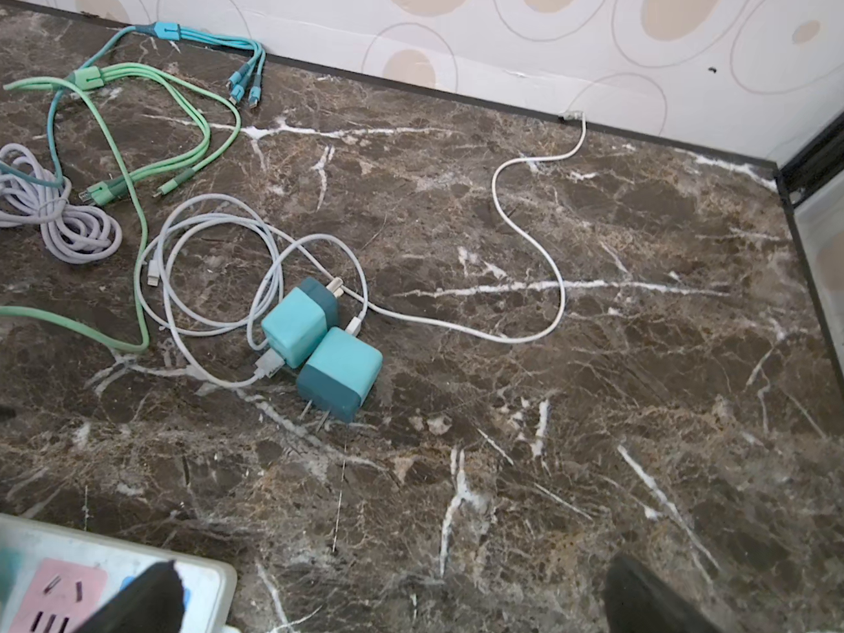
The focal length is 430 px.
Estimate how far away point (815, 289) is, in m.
0.389
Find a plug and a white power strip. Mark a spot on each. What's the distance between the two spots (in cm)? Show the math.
Plug: at (301, 317), depth ~ 27.1 cm
White power strip: at (13, 554), depth ~ 21.2 cm
Gap in the image plane ~ 17.0 cm
Depth gap = 27.1 - 21.2 = 5.9 cm
Straight-line distance = sqrt(gap in the image plane**2 + depth gap**2) = sqrt(17.0**2 + 5.9**2) = 18.0 cm
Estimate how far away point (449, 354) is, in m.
0.313
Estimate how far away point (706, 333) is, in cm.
34.1
